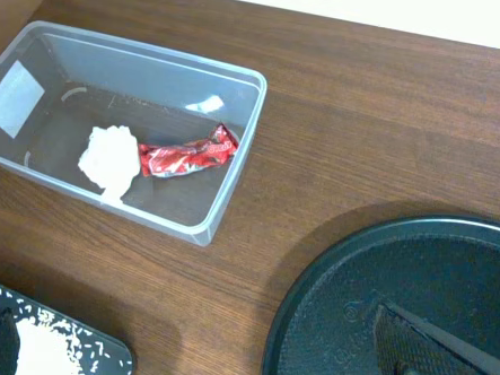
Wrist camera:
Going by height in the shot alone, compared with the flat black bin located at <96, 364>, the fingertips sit higher.
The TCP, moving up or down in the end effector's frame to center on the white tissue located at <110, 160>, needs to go 86 millimeters down.
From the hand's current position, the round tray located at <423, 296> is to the right.
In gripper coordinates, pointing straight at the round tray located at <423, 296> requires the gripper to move down.
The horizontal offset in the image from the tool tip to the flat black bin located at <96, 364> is 106 millimeters to the left.
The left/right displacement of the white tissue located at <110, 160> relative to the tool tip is 108 millimeters to the left.
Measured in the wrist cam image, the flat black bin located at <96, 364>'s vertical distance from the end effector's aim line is 252 millimeters down.
